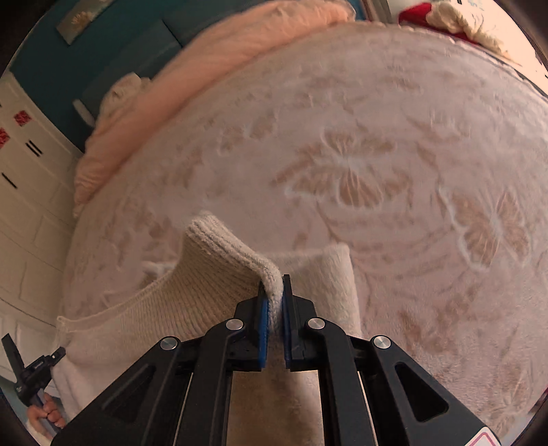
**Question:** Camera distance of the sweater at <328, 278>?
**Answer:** Approx. 158 millimetres.

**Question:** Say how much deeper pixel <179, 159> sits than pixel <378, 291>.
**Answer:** Approx. 266 millimetres.

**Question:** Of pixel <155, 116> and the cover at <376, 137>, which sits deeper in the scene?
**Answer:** Pixel <155, 116>.

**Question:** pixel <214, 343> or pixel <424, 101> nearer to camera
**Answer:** Pixel <214, 343>.

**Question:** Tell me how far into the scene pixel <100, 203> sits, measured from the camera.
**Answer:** Approx. 595 millimetres.

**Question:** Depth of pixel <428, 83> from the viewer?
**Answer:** Approx. 236 millimetres.

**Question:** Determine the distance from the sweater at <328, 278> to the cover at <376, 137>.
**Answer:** Approx. 185 millimetres.

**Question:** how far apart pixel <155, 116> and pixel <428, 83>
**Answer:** Approx. 876 millimetres.

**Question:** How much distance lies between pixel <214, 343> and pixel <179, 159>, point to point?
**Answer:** Approx. 437 millimetres.

